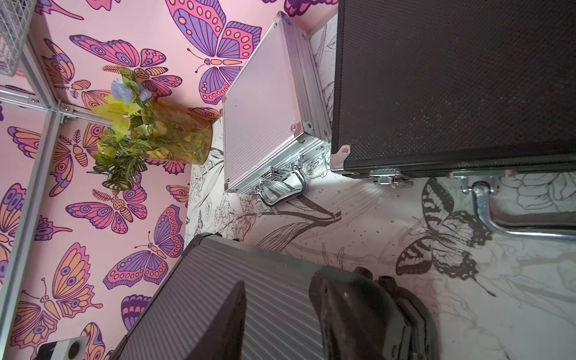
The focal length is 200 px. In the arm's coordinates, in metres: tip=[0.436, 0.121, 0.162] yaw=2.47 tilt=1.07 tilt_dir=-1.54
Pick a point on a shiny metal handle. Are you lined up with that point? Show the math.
Shiny metal handle: pixel (297, 191)
Spot straight below the gripper: (407, 265)
Offset right in the image: about -0.138 m
Offset up in the image: about 0.085 m
Image right, in the arm's axes = (cos(yaw), sin(yaw)) = (cos(2.47), sin(2.47)) = (-0.783, 0.622)
Image up, in the arm's axes = (-sin(yaw), cos(yaw)) = (-0.622, -0.783)
Move = offset right * image right + offset up * image up = -0.138 * (-0.783, 0.622) + 0.085 * (-0.622, -0.783) = (0.055, -0.152) m
New position = tip + move = (0.436, 0.121) + (0.055, -0.152) = (0.491, -0.031) m
Length of the move = sqrt(0.055^2 + (-0.152)^2) = 0.162 m
Lined up (within 0.02 m)? 0.162 >= 0.02, so no
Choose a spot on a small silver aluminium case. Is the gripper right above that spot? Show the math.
Small silver aluminium case: pixel (277, 124)
Spot straight below the gripper: (407, 265)
Offset right in the image: about -0.114 m
Offset up in the image: about 0.160 m
Image right, in the arm's axes = (cos(yaw), sin(yaw)) = (cos(2.47), sin(2.47)) = (-0.783, 0.622)
Image up, in the arm's axes = (-sin(yaw), cos(yaw)) = (-0.622, -0.783)
Move = offset right * image right + offset up * image up = -0.114 * (-0.783, 0.622) + 0.160 * (-0.622, -0.783) = (-0.010, -0.196) m
New position = tip + move = (0.436, 0.121) + (-0.010, -0.196) = (0.426, -0.075) m
Length of the move = sqrt((-0.010)^2 + (-0.196)^2) = 0.196 m
Lined up (within 0.02 m)? 0.196 >= 0.02, so no
